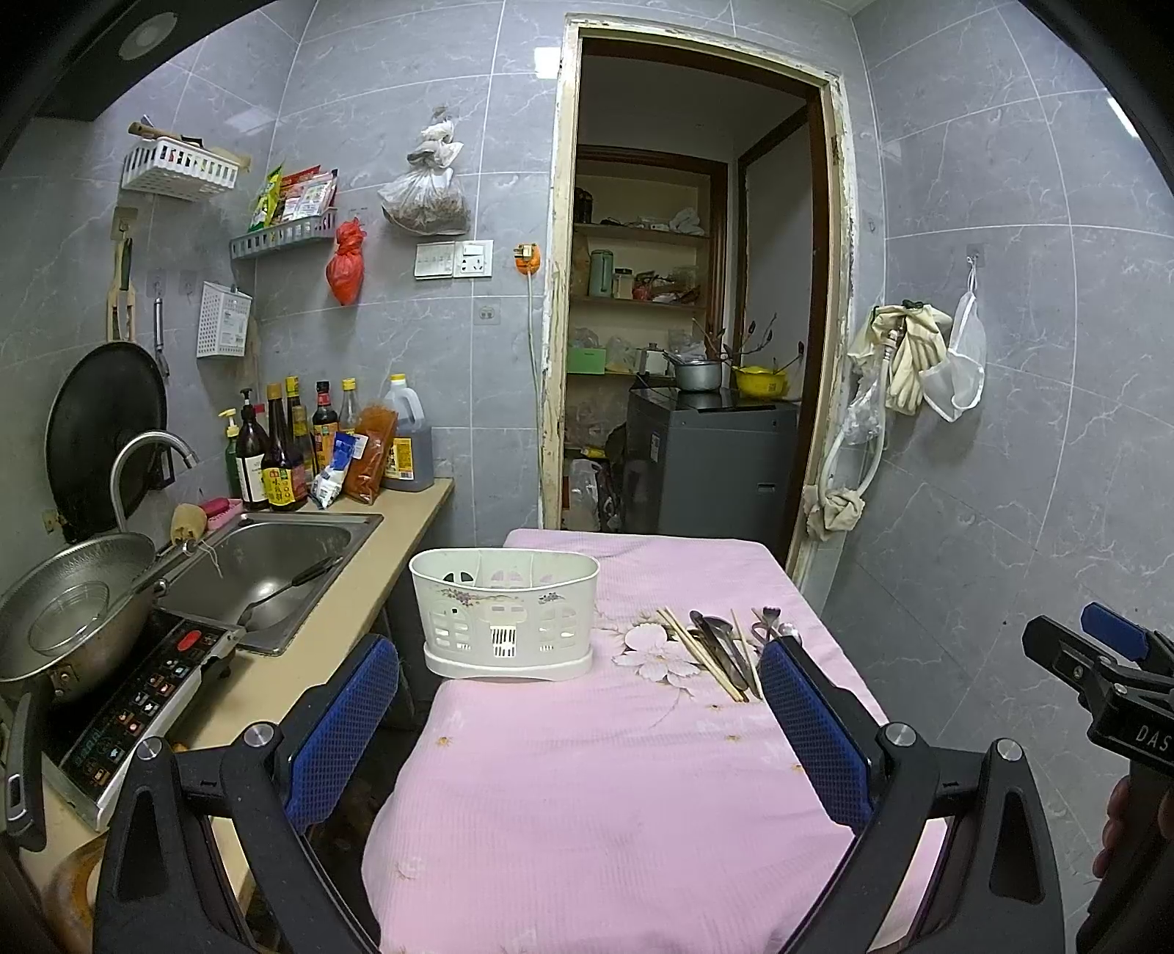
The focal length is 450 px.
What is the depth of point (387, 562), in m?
0.65
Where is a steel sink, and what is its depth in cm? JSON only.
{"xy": [272, 566], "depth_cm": 75.8}
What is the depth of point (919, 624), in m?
0.80
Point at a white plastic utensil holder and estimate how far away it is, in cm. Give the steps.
Pixel: (506, 614)
Endpoints: (419, 613), (593, 616)
Span in the image = √((593 − 419)² + (616 − 613)²) = 174 px
Real span ≈ 17.7 cm
Depth = focal length × real span / span in the image = 450 × 17.7 / 174 = 45.8 cm
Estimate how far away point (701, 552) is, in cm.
74.6
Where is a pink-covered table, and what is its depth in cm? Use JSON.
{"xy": [587, 794], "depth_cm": 32.4}
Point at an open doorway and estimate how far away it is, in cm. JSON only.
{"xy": [697, 329], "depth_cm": 214.1}
